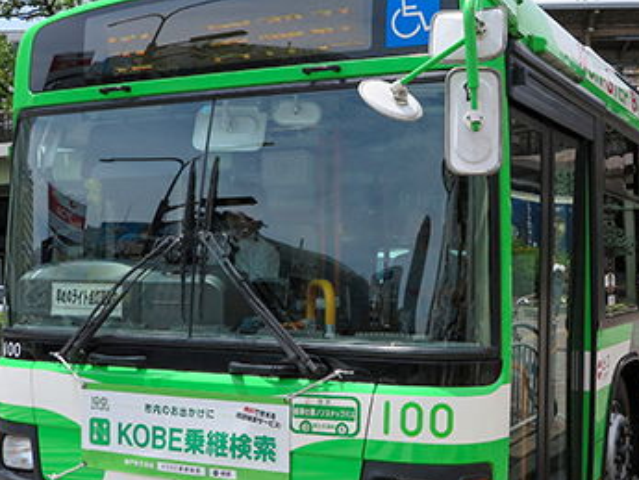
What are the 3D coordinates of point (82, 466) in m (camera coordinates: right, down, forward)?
(-1.09, 1.04, 4.44)

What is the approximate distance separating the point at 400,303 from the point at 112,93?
1.86 metres

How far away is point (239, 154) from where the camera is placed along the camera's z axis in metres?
4.20

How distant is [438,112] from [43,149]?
6.95 feet

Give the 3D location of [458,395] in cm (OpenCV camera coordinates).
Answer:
(54, 61, 362)

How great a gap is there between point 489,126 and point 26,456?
2773mm

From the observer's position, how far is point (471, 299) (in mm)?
3708

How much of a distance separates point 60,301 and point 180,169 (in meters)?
0.91

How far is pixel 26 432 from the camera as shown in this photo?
4638 millimetres

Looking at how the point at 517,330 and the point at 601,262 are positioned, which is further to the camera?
the point at 601,262

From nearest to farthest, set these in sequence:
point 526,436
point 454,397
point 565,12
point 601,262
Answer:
1. point 454,397
2. point 526,436
3. point 601,262
4. point 565,12

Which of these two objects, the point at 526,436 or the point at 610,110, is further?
the point at 610,110

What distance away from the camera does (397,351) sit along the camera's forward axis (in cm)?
370

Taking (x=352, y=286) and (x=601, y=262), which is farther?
(x=601, y=262)

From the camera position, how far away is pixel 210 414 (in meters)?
4.06

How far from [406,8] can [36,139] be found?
206cm

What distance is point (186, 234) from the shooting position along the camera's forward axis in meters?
4.23

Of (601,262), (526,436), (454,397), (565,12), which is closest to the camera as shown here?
(454,397)

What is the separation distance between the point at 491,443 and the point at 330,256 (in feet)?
3.31

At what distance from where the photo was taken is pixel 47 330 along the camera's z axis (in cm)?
462

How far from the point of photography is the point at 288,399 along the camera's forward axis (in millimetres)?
3878

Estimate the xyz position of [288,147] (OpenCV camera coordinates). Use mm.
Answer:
(-134, -404, 4105)

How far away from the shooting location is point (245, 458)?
13.0 ft
